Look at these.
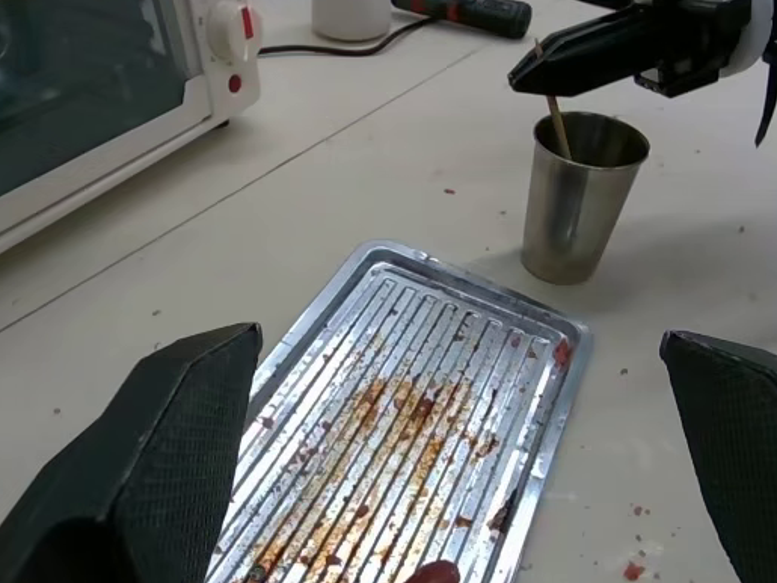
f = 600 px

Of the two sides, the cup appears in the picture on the right.
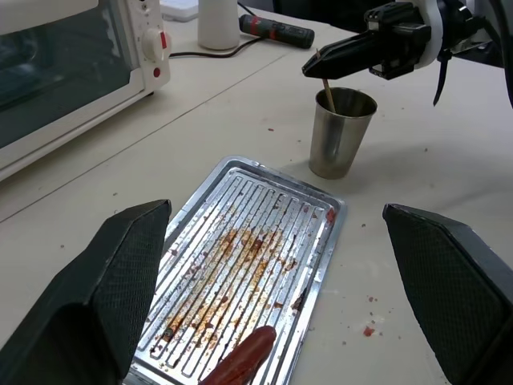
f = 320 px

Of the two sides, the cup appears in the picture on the right.
